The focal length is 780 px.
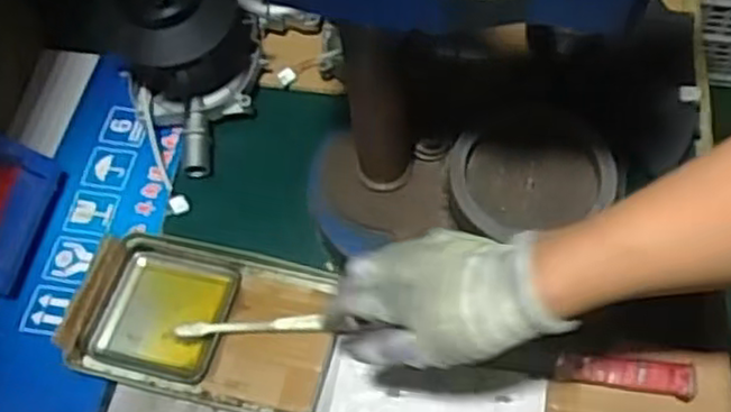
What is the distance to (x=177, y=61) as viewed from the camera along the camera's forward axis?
0.612 meters

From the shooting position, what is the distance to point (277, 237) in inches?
26.81

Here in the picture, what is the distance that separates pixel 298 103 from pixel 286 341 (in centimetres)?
23.6

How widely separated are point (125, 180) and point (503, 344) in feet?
1.297

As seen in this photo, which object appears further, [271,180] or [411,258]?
[271,180]

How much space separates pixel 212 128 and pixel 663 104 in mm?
399

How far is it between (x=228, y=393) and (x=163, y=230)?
0.511 ft

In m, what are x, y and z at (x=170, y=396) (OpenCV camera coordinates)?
(-0.144, 0.141, 0.605)

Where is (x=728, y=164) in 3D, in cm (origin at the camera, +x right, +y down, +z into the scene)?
(17.9, -2.0, 37.3)

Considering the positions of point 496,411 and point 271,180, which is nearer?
point 496,411

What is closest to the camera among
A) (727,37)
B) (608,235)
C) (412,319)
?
(608,235)

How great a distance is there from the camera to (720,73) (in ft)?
4.876

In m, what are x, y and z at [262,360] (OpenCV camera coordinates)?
(-0.076, 0.116, 0.603)

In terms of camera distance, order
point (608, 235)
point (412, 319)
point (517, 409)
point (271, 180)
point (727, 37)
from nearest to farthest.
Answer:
point (608, 235) < point (412, 319) < point (517, 409) < point (271, 180) < point (727, 37)

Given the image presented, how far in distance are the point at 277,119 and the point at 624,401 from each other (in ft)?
1.264

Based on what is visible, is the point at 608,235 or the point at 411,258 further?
the point at 411,258

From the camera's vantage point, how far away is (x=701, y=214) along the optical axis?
37.9 cm

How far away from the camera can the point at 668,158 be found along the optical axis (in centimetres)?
65.1

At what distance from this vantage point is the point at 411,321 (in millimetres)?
464

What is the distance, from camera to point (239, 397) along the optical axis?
598mm

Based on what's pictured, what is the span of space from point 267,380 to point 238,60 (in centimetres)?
28.2

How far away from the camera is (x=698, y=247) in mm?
384

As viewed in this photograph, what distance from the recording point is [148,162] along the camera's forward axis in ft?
2.303
